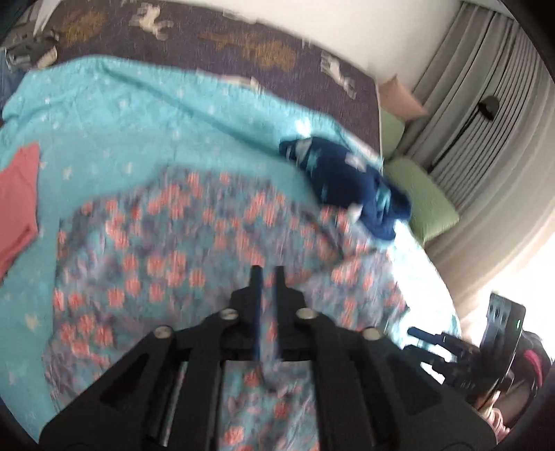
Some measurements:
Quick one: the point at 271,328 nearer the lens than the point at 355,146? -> yes
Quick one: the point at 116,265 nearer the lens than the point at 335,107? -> yes
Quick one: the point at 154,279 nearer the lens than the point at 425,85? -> yes
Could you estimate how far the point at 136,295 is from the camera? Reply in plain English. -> From the look of it, the point at 136,295 is 16.0 cm from the camera.
